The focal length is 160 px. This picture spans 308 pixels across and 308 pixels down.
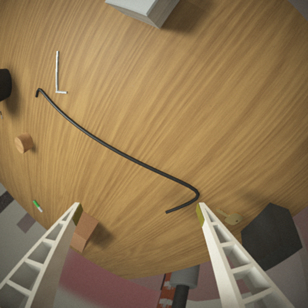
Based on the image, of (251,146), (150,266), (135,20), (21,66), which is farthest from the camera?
(150,266)

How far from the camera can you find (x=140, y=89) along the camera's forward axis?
0.151 meters

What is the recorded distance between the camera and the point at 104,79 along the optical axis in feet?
0.504

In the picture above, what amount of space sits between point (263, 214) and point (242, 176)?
0.248 feet

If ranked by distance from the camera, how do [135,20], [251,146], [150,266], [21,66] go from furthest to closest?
[150,266] > [21,66] > [251,146] > [135,20]

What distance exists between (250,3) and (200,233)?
0.315 meters

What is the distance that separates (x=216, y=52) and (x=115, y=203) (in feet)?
0.827

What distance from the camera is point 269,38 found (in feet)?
0.294

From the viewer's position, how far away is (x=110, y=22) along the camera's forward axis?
0.120m

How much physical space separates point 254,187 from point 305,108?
11.5 cm

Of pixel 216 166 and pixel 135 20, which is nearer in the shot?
pixel 135 20

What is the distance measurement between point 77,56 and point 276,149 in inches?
9.97

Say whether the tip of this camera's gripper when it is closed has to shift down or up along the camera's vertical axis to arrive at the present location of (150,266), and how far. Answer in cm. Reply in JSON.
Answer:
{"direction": "down", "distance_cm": 26.6}

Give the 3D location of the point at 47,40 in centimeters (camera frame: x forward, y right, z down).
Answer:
(14.1, -14.7, -15.5)

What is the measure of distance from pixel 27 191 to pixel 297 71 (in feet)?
2.058

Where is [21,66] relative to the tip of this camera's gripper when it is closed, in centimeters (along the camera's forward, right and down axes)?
(4.7, -21.1, -19.2)

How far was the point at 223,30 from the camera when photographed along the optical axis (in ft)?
0.332

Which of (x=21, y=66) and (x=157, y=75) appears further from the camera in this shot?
(x=21, y=66)

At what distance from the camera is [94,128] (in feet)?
0.615

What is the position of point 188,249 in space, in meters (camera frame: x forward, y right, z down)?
(0.269, 0.069, 0.190)

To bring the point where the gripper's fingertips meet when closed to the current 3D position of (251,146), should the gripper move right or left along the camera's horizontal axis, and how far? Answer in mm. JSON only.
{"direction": "right", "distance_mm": 118}

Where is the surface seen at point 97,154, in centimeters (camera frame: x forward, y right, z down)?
(20.7, -7.8, 0.0)

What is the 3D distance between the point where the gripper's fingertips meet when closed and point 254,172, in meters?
0.139

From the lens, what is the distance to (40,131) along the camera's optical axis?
0.221 metres

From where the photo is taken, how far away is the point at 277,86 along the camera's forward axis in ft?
0.360

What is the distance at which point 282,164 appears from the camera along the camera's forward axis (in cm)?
14.3
